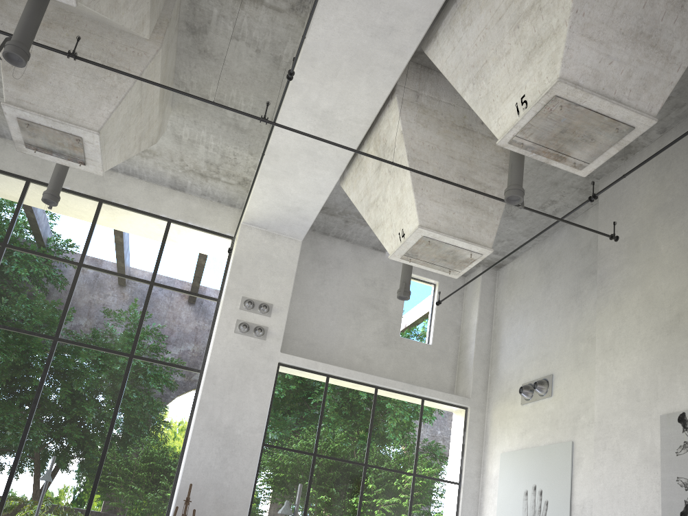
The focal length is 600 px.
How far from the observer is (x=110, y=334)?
90.8 feet

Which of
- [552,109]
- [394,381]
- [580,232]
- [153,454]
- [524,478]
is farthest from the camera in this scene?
[153,454]

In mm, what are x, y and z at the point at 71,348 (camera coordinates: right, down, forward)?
(-10957, 3614, 23995)

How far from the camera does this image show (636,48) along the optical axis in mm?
6144

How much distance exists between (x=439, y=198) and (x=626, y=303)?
3629 millimetres

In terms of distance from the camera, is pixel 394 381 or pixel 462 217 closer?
pixel 462 217

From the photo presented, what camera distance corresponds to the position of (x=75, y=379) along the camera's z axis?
22914mm

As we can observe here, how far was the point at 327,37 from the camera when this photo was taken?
8599 millimetres

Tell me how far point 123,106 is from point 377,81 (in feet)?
11.6

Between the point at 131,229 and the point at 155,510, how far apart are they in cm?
1240

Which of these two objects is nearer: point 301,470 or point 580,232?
point 580,232

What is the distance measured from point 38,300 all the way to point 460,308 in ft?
58.2

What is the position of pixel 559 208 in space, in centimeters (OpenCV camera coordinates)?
(440, -98, 1253)

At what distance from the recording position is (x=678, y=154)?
383 inches

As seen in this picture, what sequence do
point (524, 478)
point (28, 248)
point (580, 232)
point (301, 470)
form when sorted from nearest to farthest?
1. point (524, 478)
2. point (580, 232)
3. point (301, 470)
4. point (28, 248)

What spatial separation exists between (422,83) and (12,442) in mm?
18554

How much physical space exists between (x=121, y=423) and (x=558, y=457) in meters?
19.7

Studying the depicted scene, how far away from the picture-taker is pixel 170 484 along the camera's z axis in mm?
23849

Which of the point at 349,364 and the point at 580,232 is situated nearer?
the point at 580,232

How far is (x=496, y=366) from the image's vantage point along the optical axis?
45.4ft

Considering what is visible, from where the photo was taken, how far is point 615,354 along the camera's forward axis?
9.54 m

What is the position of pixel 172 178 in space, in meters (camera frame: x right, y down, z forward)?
(-3.83, -1.74, 13.85)

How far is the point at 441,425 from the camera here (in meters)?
39.7
